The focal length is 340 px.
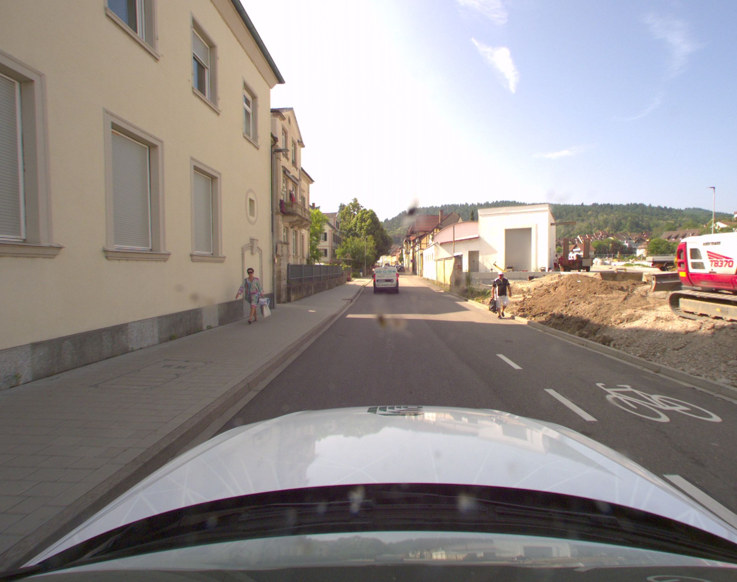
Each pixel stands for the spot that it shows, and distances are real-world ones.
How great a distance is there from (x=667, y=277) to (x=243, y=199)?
1178 cm

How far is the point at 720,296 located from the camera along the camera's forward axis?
5535 millimetres

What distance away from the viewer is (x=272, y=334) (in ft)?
27.8

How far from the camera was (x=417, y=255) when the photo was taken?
212ft

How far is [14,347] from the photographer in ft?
15.2

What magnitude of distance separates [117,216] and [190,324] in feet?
9.62

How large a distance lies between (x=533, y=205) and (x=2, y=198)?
31.4m

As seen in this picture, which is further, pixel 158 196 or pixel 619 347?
pixel 158 196

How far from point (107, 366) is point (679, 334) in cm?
964

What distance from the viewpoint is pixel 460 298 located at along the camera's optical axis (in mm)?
20163

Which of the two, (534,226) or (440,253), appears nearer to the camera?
(534,226)

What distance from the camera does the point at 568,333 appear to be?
8222 mm

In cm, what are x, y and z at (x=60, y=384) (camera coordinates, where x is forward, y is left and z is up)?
(473, 398, -119)

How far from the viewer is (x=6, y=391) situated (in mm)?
4495

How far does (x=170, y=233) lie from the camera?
7.65 m

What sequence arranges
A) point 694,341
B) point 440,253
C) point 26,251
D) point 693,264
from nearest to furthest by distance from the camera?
point 26,251 → point 694,341 → point 693,264 → point 440,253

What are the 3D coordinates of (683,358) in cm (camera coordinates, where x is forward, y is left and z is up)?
(521, -513, -109)

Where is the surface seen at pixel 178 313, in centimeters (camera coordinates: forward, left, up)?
(790, 422, -49)

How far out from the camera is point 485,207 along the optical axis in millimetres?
30731

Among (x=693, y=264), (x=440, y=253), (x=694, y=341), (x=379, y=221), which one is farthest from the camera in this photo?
(x=379, y=221)

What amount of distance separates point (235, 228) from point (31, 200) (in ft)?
19.1

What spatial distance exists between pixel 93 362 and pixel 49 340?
86 centimetres

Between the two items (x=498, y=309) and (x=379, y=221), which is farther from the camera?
(x=379, y=221)
